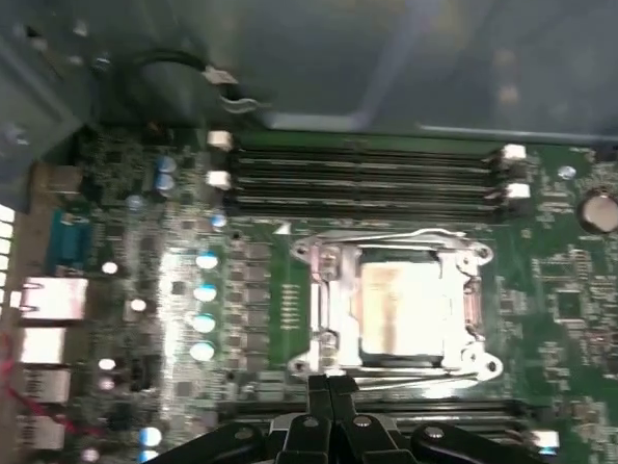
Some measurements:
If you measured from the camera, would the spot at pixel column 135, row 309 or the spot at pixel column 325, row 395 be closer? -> The spot at pixel column 325, row 395
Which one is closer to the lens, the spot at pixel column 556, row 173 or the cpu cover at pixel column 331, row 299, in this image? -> The cpu cover at pixel column 331, row 299
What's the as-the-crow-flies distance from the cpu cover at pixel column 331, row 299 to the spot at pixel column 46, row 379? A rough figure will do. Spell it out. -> Thirteen centimetres
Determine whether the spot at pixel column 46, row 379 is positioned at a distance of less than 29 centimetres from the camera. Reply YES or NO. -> YES
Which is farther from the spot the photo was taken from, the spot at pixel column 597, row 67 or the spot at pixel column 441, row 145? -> The spot at pixel column 441, row 145
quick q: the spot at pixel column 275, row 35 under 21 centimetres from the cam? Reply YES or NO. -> YES
